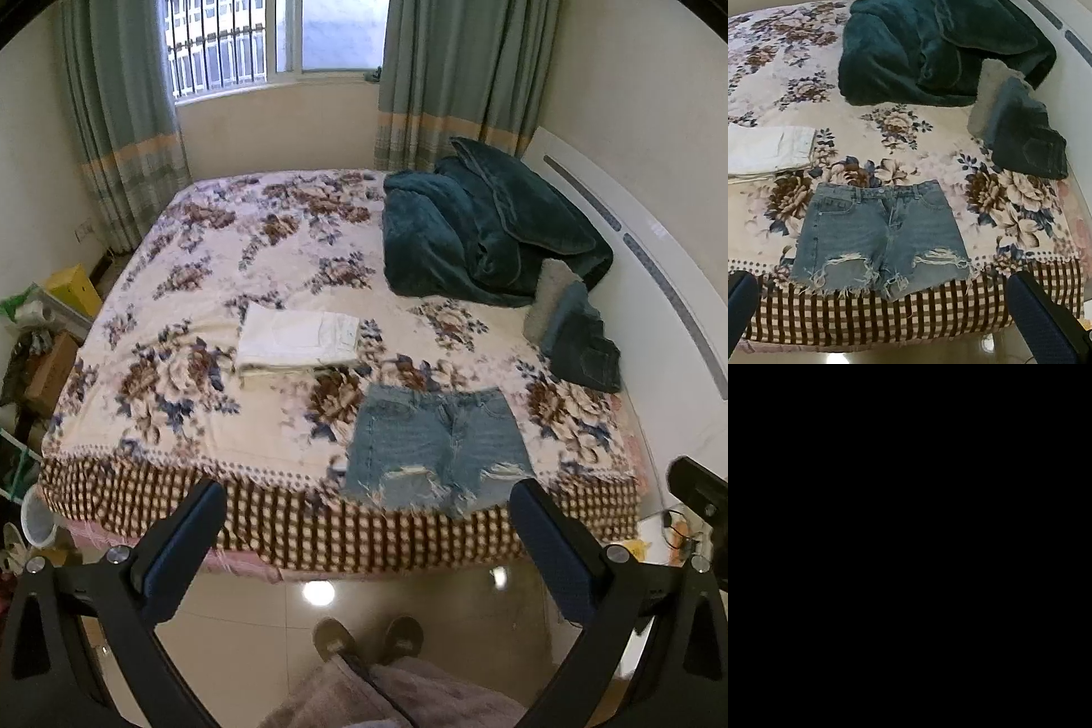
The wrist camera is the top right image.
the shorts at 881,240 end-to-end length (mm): 466
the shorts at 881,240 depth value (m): 0.797
